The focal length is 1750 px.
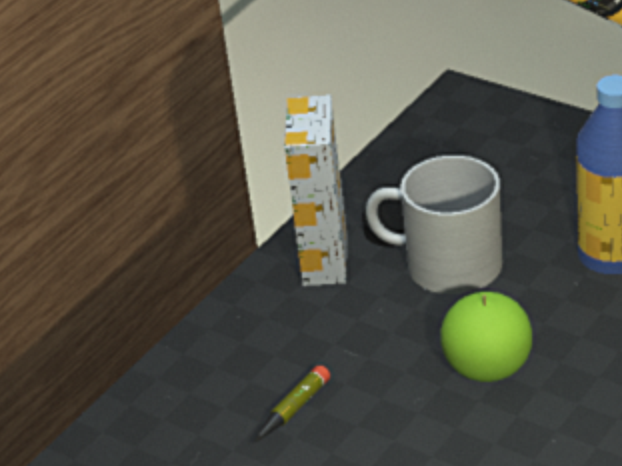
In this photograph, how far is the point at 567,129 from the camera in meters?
1.745

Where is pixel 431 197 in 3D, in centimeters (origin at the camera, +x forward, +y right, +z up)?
(159.7, 11.0, 3.3)

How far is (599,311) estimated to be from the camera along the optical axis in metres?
1.527

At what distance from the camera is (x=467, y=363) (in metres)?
1.435

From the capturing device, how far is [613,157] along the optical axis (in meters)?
1.485

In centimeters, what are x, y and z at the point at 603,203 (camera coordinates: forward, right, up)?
(151.7, 25.5, 2.6)

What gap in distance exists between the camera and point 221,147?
2112 millimetres

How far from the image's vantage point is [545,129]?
1.749m

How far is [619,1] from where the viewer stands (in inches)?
50.55

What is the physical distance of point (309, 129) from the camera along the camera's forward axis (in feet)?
4.968

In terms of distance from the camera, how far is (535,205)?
165.4 cm
